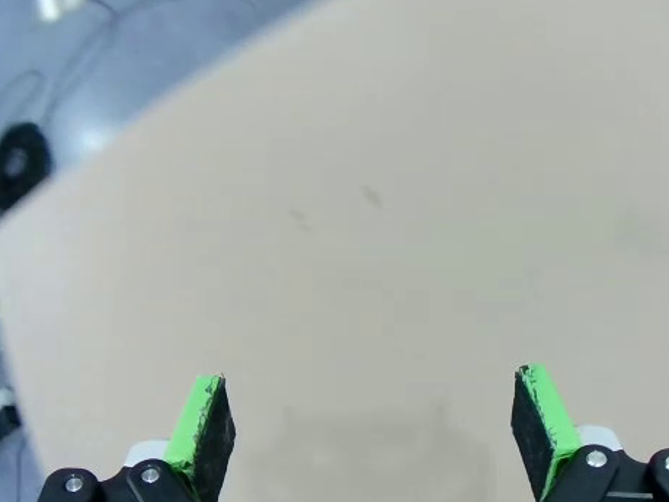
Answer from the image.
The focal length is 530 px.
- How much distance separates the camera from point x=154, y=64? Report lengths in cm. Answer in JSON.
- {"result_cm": 166.8}
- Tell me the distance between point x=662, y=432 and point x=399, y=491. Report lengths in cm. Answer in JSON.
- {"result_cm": 18.0}
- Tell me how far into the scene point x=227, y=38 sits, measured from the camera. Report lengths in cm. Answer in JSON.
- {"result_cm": 160.9}
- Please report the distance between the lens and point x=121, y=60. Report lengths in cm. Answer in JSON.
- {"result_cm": 172.6}
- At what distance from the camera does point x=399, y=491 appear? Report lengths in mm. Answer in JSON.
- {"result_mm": 323}
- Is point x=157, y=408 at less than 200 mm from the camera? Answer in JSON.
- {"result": false}
